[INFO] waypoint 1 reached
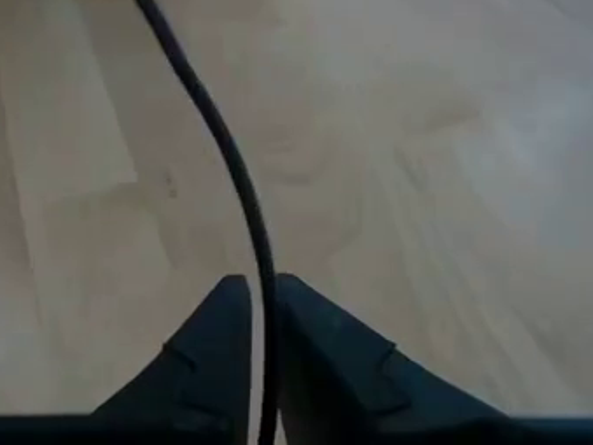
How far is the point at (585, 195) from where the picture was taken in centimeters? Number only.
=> 19.9
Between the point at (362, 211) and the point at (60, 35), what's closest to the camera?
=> point at (362, 211)
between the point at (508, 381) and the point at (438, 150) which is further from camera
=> point at (438, 150)
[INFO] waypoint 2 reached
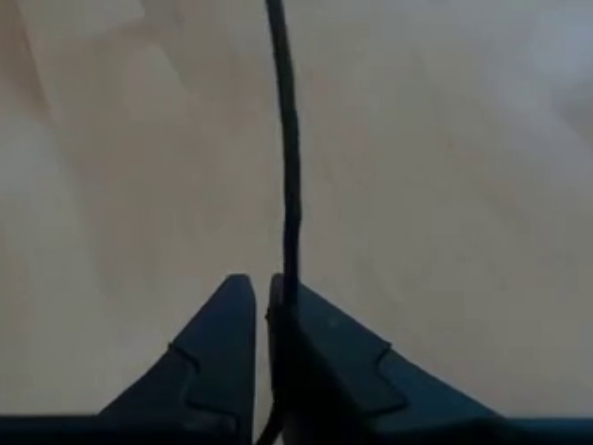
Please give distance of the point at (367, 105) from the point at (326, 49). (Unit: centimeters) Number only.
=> 2.7
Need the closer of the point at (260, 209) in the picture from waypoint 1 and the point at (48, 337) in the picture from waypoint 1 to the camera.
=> point at (48, 337) in the picture from waypoint 1
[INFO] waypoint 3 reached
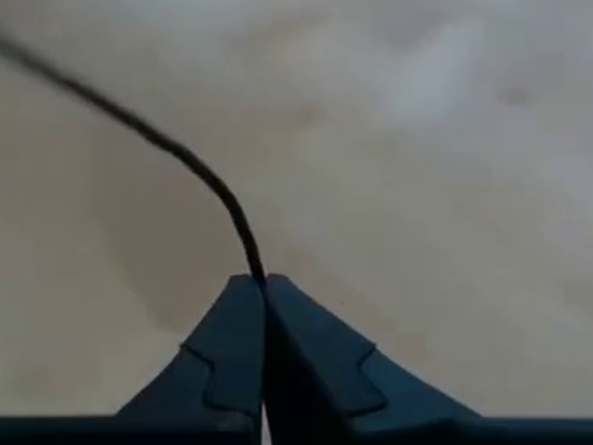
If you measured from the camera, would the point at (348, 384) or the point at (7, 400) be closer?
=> point at (348, 384)
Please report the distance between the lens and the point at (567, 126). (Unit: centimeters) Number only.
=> 19.4
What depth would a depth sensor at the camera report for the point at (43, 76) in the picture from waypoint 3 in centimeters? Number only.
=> 23.2
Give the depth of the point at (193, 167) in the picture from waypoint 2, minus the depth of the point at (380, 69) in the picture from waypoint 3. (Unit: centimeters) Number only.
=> -5.9
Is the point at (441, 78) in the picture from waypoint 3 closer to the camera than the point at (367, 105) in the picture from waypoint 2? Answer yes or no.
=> no
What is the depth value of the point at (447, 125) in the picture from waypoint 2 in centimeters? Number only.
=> 16.4
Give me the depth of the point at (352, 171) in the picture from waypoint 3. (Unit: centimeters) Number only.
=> 18.8
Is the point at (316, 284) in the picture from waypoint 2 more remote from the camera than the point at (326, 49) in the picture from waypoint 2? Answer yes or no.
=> no
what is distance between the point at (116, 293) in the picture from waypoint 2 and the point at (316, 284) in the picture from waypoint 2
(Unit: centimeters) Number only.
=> 5.0
